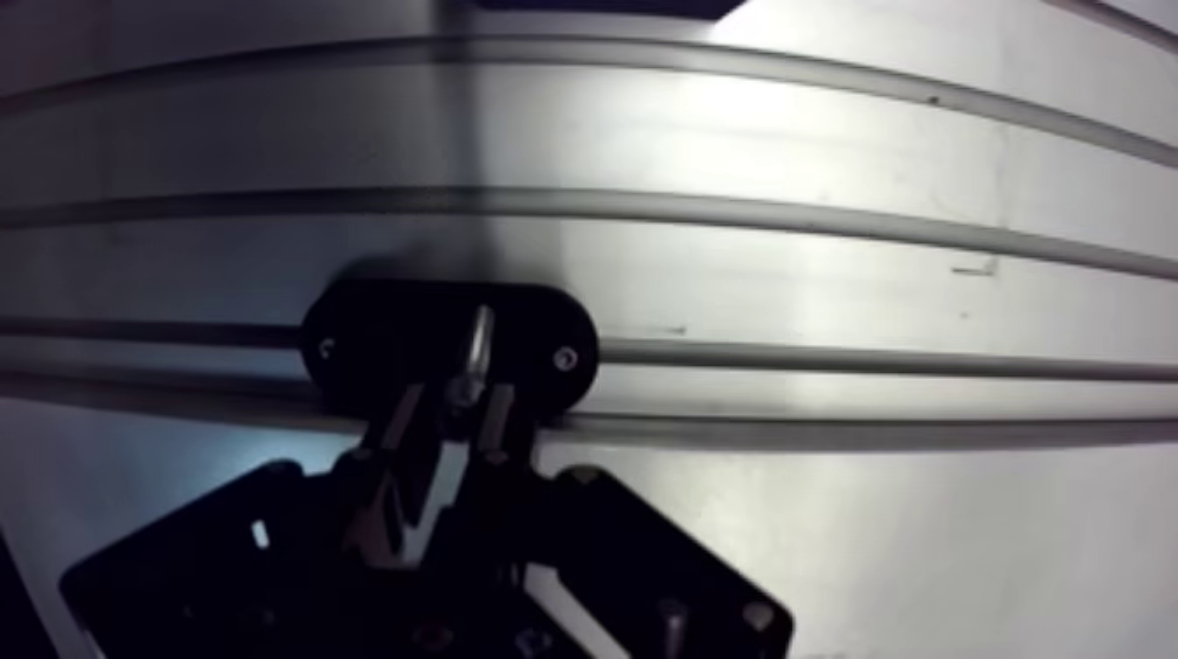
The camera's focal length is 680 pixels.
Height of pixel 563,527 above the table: 4.4 inches.
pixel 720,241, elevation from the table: 0.0 inches.
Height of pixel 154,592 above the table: 5.7 inches.
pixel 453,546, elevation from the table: 5.2 inches.
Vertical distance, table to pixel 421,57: 0.0 inches.
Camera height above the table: 8.6 inches.
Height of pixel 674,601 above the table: 5.5 inches.
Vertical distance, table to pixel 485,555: 5.3 inches.
